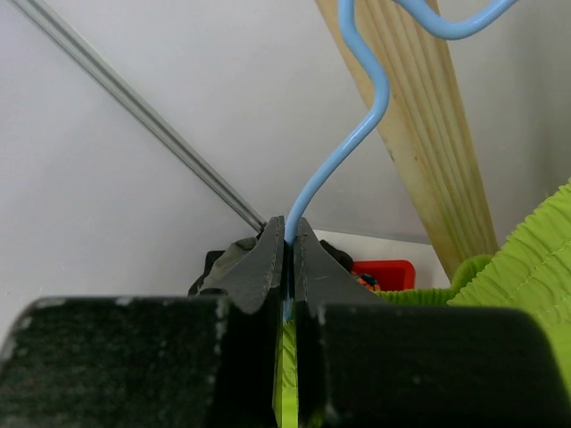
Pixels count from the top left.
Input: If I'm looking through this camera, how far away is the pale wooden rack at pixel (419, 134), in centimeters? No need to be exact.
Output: 16
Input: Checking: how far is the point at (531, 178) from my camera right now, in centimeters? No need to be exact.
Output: 36
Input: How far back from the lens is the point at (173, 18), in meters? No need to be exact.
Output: 0.41
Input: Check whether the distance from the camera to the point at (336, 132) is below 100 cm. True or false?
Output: true
